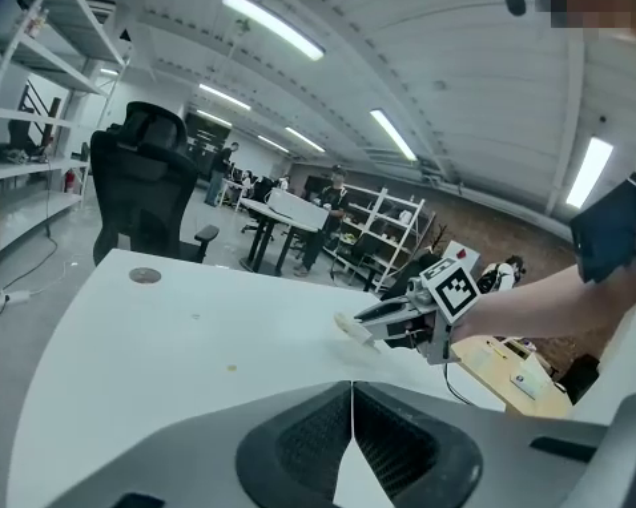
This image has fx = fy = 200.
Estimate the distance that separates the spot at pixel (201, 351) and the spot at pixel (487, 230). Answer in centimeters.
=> 421.8 centimeters
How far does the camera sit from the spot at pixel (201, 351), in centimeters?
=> 22.6 centimeters
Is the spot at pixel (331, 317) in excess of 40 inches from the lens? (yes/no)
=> no
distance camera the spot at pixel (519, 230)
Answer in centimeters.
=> 248.4 centimeters
